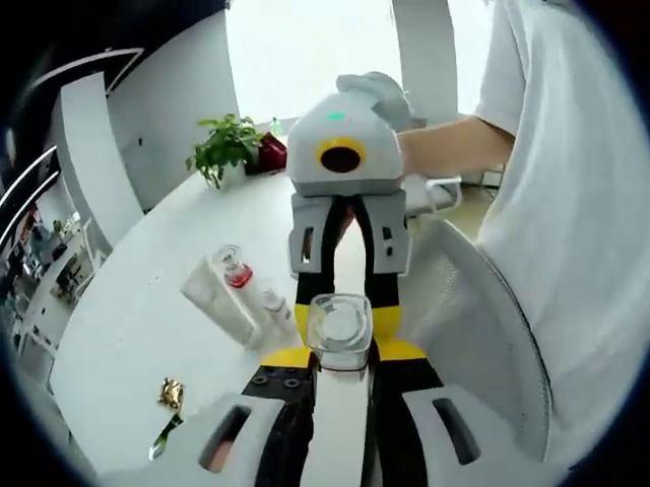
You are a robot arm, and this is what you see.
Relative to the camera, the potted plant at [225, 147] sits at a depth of 0.774 meters.
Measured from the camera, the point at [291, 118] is 2.006 meters away.
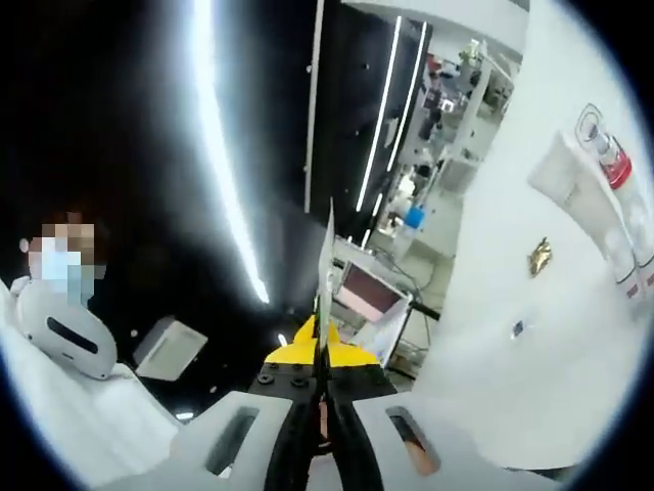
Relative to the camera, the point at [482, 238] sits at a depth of 0.565 meters.
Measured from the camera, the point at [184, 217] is 1.899 meters away.
